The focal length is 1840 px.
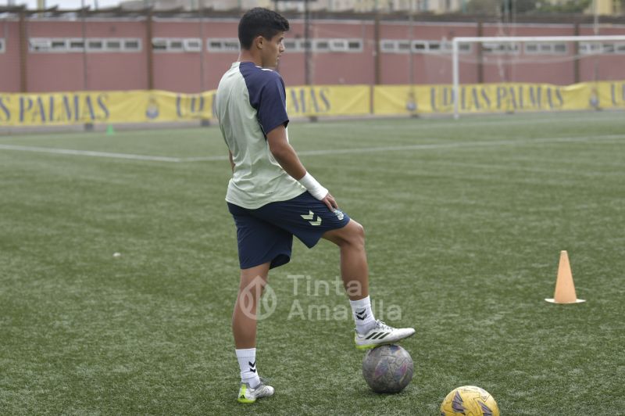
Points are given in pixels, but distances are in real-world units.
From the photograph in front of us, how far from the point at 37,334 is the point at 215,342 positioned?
1269mm

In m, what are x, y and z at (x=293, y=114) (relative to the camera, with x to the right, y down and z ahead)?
(-0.79, -3.84, 75.50)

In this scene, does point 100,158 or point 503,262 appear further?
point 100,158

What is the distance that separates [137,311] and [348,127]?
169ft

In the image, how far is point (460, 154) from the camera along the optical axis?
38.0 m

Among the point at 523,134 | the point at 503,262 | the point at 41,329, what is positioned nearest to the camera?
the point at 41,329

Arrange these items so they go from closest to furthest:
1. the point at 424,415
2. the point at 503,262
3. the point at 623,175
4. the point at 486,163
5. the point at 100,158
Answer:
1. the point at 424,415
2. the point at 503,262
3. the point at 623,175
4. the point at 486,163
5. the point at 100,158

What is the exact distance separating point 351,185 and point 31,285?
13.4 metres

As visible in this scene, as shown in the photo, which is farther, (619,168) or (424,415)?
(619,168)

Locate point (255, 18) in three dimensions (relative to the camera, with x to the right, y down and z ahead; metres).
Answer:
(-0.28, -0.92, 8.90)

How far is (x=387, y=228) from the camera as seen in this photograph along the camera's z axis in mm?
19828

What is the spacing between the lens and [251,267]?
9.17m

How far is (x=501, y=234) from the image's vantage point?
1861 centimetres

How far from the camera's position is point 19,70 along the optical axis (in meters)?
77.8

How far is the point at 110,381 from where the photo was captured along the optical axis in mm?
9812

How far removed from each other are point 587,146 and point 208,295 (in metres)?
27.2

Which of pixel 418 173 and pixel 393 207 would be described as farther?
pixel 418 173

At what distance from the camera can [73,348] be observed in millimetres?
11180

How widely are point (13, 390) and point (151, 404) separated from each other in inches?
36.1

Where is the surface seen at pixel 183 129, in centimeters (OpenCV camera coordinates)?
(-480, -293, 6850)

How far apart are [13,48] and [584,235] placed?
62.4 meters

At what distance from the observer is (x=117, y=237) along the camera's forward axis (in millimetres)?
19734

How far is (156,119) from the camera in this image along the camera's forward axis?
233 ft
